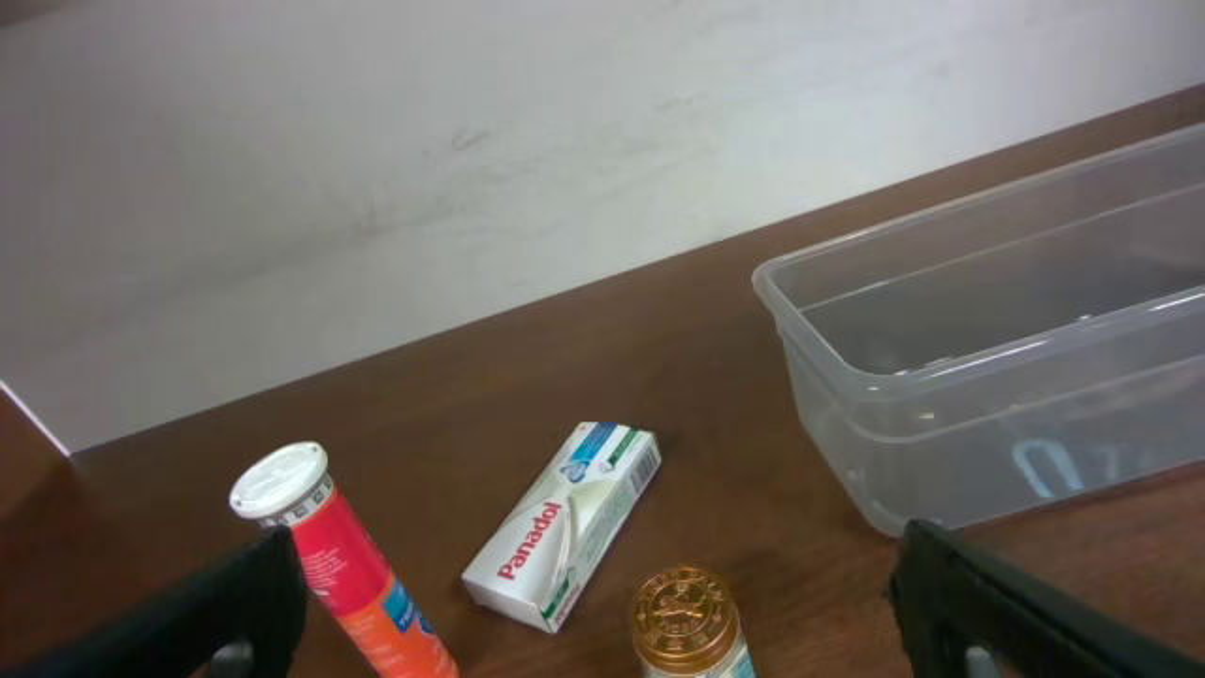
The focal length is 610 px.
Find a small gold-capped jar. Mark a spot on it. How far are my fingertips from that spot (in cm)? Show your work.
Where the fingertips would meet: at (598, 556), depth: about 9.5 cm
Small gold-capped jar: at (688, 637), depth: about 20.6 cm
Ahead = object depth - fingertip depth = 20.6 - 9.5 = 11.1 cm
Right of the fingertips: about 2.9 cm
Down from the fingertips: about 6.7 cm
Straight-line distance = sqrt(ahead^2 + right^2 + down^2) = sqrt(11.1^2 + 2.9^2 + 6.7^2) = 13.3 cm
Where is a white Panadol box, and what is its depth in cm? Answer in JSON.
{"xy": [530, 573], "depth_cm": 28.7}
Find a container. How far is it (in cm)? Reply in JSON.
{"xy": [989, 321], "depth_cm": 35.5}
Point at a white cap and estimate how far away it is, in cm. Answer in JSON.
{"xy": [287, 473], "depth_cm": 20.3}
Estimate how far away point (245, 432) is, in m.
0.561
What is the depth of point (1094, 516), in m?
0.259
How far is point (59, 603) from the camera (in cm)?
41.6
